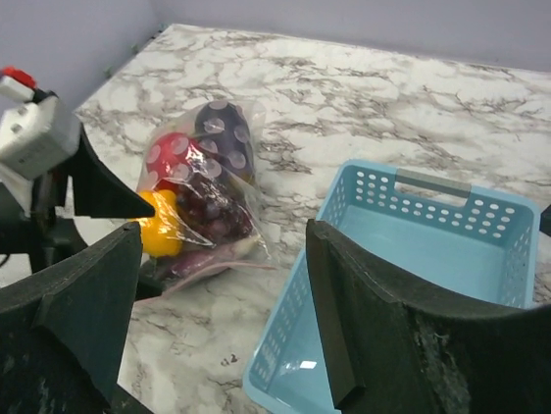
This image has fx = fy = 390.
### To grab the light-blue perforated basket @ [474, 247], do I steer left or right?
right

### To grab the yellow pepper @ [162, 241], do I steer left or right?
left

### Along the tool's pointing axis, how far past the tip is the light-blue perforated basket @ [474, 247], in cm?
~15.3 centimeters

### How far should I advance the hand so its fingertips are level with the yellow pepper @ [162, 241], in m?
~0.157 meters

